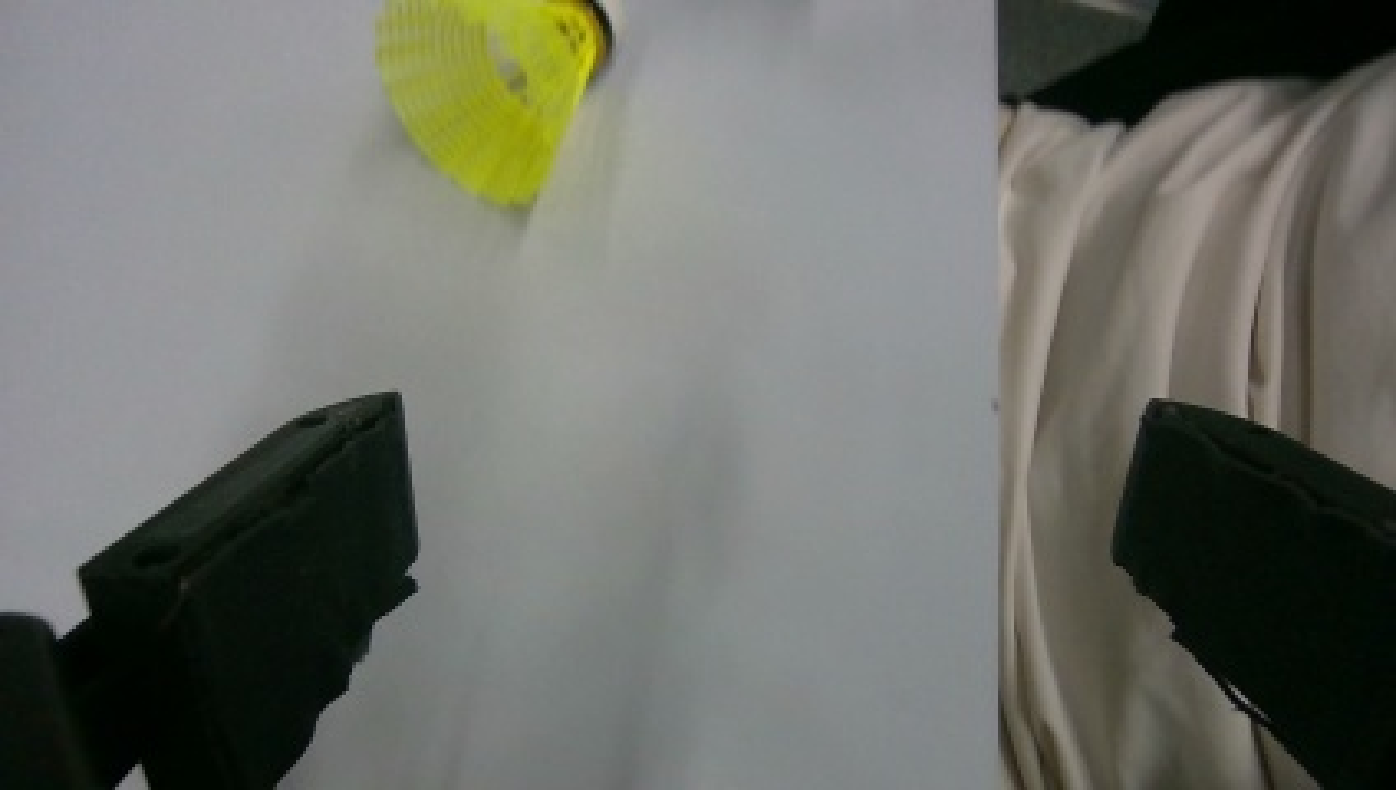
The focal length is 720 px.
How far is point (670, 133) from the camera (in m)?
0.256
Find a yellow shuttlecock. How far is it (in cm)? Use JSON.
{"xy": [485, 60], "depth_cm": 22.2}
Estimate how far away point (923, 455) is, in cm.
23.0
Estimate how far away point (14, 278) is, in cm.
21.0
